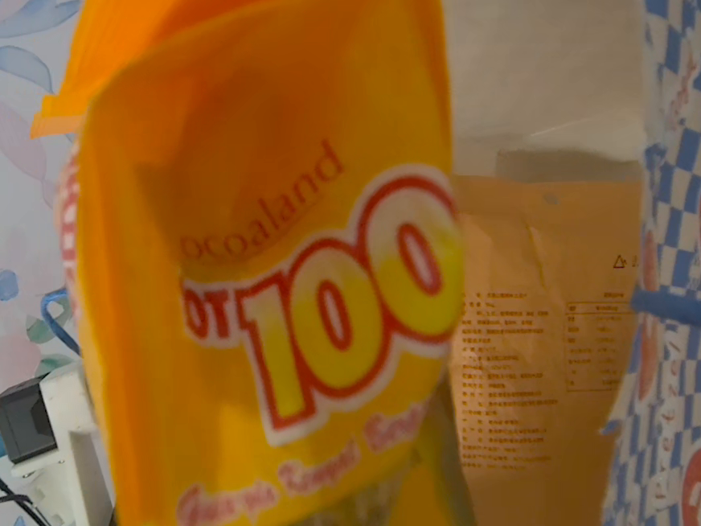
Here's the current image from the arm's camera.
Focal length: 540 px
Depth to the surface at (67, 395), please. approximately 9.0 in
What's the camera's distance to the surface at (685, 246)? approximately 7.8 in
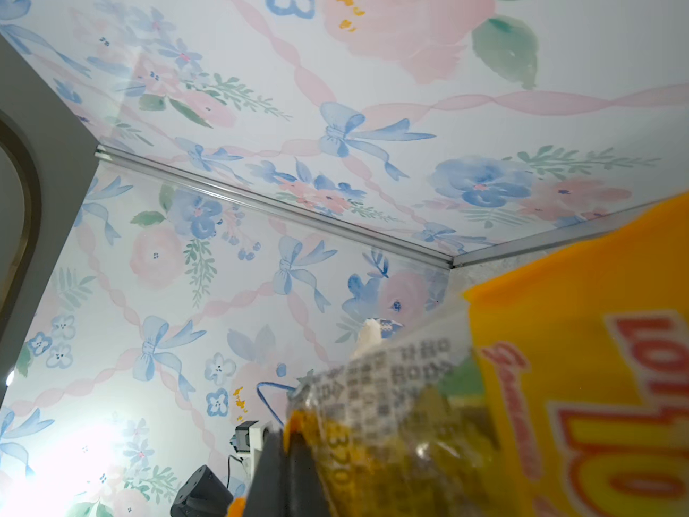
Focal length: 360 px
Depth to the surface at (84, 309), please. approximately 30.5 in
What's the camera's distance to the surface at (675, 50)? approximately 12.1 in
